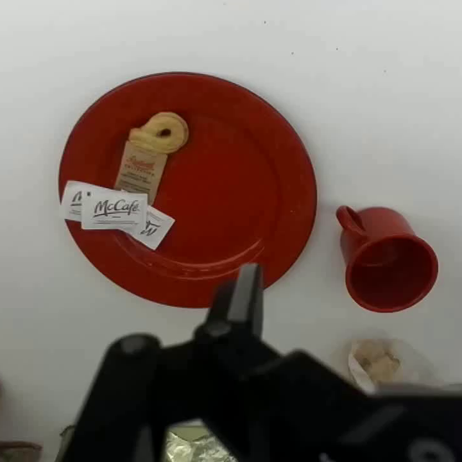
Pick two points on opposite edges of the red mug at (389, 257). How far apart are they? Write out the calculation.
Physical span: about 11.0 cm
Opposite edges: (382, 207), (397, 311)
Span in pixels = sqrt((397 - 382)^2 + (311 - 207)^2) = 105 px
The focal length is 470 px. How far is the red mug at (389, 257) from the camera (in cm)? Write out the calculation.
Depth = focal length * physical span / span in pixels = 470 * 11.0 / 105 = 49.2 cm
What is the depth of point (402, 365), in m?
0.599
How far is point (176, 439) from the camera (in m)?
0.616
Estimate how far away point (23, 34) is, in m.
0.420
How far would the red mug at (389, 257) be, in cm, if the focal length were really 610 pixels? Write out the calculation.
Depth = focal length * physical span / span in pixels = 610 * 11.0 / 105 = 63.9 cm
